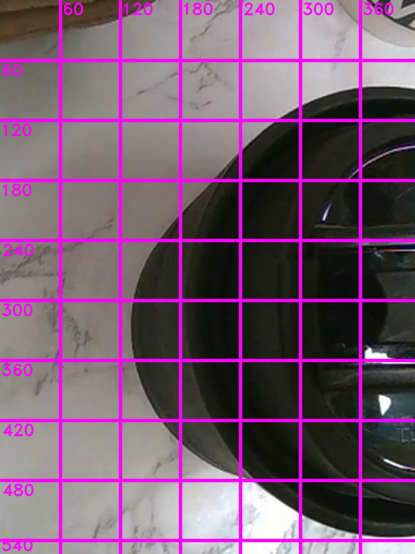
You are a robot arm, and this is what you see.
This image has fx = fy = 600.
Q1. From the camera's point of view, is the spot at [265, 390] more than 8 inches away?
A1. no

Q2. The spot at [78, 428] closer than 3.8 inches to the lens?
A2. no

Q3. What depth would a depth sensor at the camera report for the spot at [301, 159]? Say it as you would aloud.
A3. four inches

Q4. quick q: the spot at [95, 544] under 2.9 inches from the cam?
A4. no

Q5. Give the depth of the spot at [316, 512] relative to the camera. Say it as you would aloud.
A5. four inches

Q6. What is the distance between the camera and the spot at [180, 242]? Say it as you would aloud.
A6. five inches

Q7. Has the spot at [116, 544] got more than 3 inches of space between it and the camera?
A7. yes

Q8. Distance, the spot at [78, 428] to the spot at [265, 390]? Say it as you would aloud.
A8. three inches

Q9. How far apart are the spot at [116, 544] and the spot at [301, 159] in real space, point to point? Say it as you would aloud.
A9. four inches

